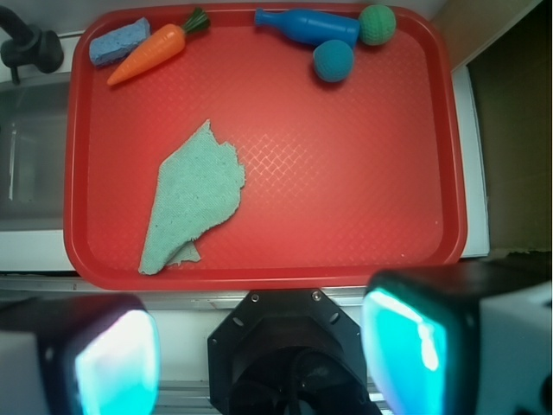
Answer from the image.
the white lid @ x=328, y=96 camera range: Not in view
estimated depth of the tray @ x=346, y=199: 29.8 centimeters
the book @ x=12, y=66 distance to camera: No book visible
